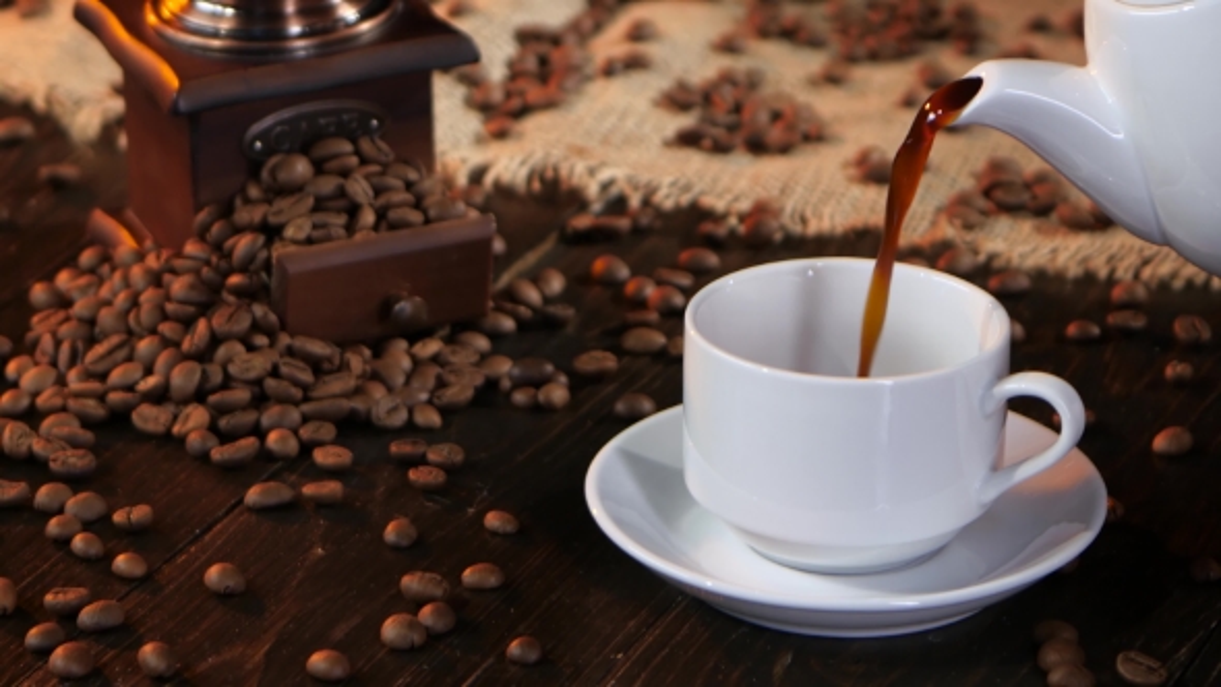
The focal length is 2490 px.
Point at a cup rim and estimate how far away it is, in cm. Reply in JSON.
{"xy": [828, 377], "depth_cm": 64.9}
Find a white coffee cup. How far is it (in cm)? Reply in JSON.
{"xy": [845, 425], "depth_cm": 63.9}
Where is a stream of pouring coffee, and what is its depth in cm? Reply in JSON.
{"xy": [903, 199], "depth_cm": 70.3}
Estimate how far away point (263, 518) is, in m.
0.745
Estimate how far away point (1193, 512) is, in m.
0.739
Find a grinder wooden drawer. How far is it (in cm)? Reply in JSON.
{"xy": [385, 282], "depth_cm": 84.2}
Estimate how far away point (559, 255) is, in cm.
92.4
